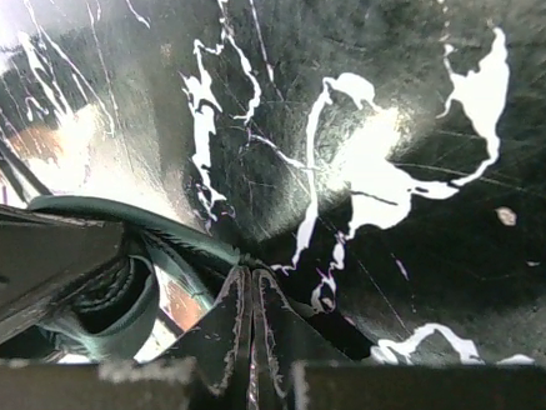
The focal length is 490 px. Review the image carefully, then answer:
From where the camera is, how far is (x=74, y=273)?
0.140 metres

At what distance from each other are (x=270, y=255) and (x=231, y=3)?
2.89 inches

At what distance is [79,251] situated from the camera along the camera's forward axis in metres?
0.144

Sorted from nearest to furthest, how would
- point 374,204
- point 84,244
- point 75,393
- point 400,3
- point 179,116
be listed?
1. point 75,393
2. point 400,3
3. point 374,204
4. point 179,116
5. point 84,244

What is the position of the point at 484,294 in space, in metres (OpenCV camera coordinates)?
(0.035, 0.015, 0.082)

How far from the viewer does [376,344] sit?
0.407 ft

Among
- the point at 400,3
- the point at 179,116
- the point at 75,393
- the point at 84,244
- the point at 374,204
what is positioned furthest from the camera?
the point at 84,244

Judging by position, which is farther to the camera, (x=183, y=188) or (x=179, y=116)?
(x=183, y=188)

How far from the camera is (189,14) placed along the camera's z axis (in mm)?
94

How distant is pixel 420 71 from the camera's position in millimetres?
64

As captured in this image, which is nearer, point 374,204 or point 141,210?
point 374,204

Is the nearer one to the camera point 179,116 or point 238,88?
point 238,88

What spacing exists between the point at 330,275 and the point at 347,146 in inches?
1.73

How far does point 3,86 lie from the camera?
26.3 centimetres

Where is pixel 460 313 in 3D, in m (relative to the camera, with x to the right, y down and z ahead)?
(0.034, 0.020, 0.091)

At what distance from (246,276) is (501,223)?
7.8 cm

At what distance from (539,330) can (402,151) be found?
3.6 centimetres

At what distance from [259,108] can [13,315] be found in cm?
9.1

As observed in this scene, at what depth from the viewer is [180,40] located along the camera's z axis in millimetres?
102

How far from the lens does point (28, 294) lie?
13.4 centimetres

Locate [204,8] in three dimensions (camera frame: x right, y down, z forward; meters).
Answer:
(-0.013, -0.036, 0.089)

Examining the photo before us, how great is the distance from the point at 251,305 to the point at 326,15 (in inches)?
2.58

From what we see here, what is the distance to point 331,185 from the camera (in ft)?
0.312
